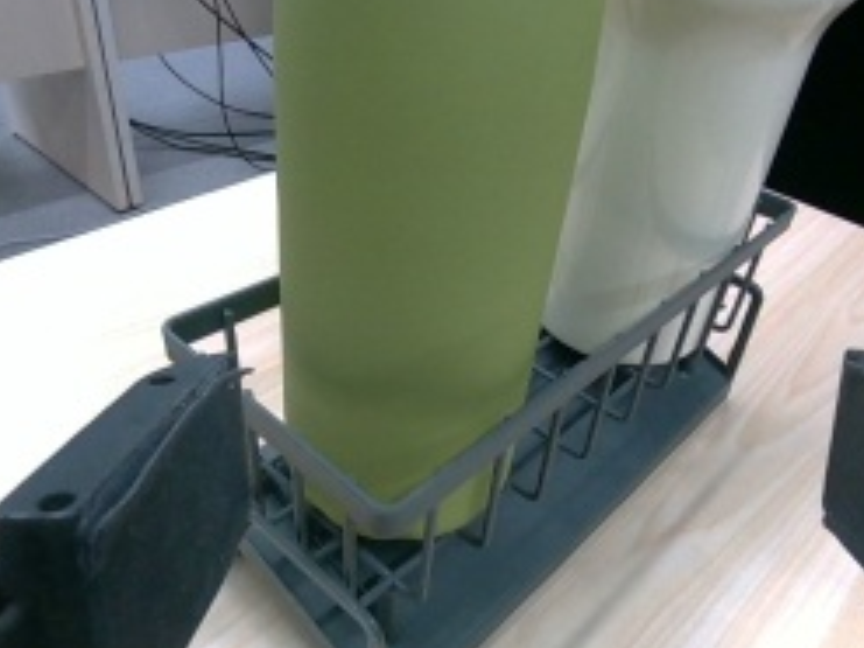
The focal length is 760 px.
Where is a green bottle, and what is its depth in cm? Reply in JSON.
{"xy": [435, 8], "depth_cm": 13.2}
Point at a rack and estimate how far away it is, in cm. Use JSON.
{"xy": [400, 600], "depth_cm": 22.3}
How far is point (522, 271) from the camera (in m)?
0.17
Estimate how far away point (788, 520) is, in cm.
31.2
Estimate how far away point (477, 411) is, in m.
0.19
